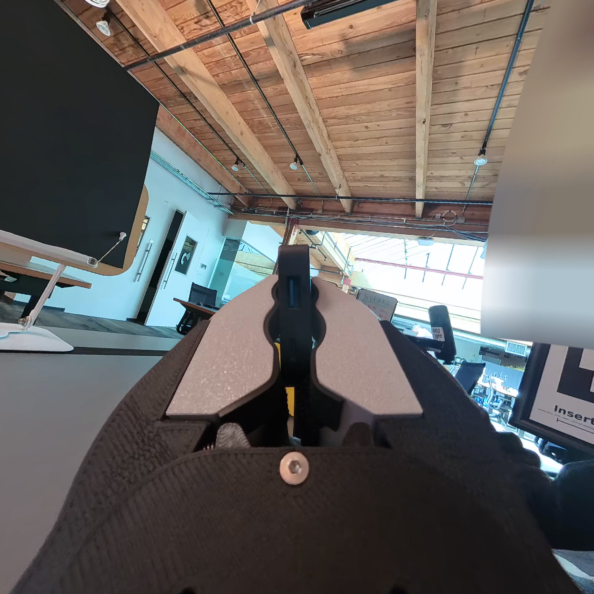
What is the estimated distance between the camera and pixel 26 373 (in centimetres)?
31.9

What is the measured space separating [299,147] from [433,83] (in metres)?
1.93

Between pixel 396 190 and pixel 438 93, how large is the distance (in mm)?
1690

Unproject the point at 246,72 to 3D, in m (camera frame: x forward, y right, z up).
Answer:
(2.872, -0.583, 2.590)

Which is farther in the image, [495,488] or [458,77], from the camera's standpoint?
[458,77]

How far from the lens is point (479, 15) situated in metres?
1.85

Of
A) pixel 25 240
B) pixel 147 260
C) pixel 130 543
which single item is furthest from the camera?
pixel 147 260

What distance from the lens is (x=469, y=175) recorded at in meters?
3.34

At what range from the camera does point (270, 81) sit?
2.89 metres

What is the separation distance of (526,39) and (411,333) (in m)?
4.10

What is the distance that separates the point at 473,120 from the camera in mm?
2614

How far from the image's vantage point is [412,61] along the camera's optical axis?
226.2 centimetres

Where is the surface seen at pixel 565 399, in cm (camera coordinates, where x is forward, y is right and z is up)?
(44.8, 48.2, -18.4)

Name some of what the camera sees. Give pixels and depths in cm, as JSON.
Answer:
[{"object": "wooden ceiling", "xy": [321, 96], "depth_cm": 288.5}, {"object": "dark panel", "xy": [64, 128], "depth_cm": 43.8}]

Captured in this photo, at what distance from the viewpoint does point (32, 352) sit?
0.38 metres

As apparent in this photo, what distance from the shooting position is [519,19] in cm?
181.2

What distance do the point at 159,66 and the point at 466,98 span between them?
11.770ft

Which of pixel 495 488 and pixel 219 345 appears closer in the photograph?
pixel 495 488
